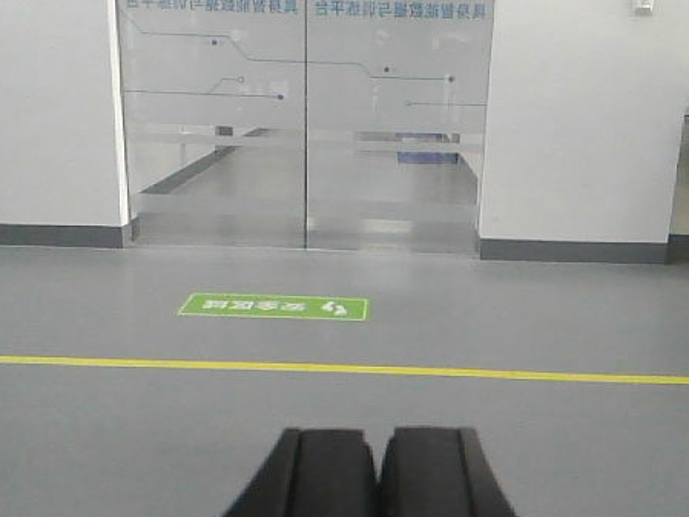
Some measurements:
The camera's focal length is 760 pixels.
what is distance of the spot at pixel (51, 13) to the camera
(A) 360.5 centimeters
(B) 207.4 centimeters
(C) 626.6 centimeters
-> (A)
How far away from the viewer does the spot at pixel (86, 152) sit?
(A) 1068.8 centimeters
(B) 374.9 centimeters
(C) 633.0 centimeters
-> (B)
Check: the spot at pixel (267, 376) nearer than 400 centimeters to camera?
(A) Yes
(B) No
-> (A)
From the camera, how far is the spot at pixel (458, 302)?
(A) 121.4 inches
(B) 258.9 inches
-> (A)
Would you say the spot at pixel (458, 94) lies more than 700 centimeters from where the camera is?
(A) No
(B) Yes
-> (A)
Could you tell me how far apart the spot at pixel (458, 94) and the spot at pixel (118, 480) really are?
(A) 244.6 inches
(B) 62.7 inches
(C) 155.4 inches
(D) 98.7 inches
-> (D)
